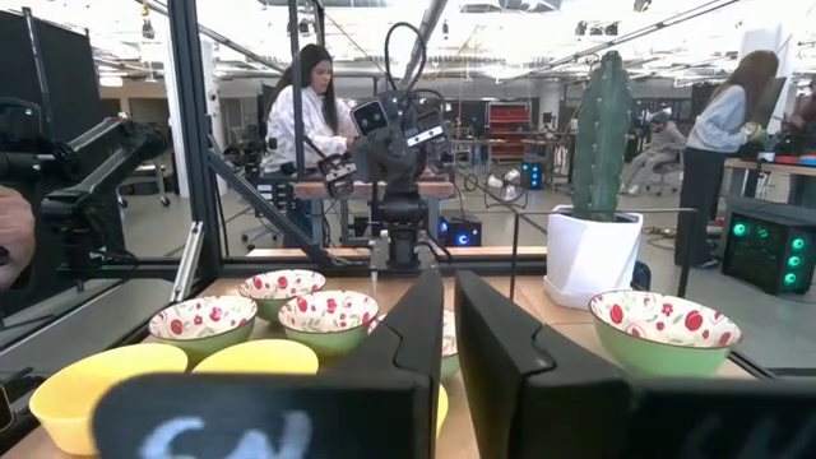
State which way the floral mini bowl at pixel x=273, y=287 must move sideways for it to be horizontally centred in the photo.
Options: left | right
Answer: right
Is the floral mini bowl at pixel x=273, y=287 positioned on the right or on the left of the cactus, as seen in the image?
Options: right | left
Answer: left
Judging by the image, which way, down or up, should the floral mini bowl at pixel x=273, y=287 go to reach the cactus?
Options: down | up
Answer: up
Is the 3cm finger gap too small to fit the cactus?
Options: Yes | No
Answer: Yes
